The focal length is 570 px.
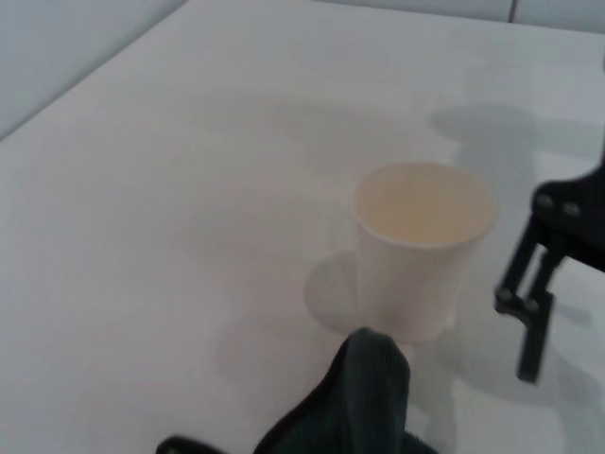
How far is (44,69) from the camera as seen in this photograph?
50.4 cm

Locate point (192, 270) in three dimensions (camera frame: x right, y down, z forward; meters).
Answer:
(-0.065, 0.026, 0.363)

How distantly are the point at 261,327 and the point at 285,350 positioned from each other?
0.84 inches

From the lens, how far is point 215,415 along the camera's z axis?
0.29 m

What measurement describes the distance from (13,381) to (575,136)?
45.4 centimetres

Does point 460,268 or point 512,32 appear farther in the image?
point 512,32

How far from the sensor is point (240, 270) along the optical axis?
1.197ft

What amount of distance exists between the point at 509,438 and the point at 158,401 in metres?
0.17

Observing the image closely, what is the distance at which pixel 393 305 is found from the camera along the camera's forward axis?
302 millimetres

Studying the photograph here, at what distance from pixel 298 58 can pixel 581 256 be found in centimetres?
45.2

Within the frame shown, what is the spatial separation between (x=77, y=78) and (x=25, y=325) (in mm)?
300

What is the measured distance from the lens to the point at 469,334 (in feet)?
1.08

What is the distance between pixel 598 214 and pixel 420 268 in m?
0.09

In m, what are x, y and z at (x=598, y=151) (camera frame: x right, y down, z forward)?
(0.246, -0.063, 0.473)

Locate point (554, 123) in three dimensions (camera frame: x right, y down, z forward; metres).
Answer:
(0.225, -0.092, 0.506)

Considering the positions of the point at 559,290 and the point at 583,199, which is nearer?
the point at 583,199

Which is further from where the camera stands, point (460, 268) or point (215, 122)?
point (215, 122)

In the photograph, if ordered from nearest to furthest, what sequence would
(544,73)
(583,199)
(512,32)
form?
(583,199) < (544,73) < (512,32)

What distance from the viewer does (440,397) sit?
0.30 m

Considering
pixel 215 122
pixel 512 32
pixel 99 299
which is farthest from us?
pixel 512 32

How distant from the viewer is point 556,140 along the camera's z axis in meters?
0.48

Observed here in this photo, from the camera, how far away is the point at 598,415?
0.954 feet

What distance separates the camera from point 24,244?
0.38 m
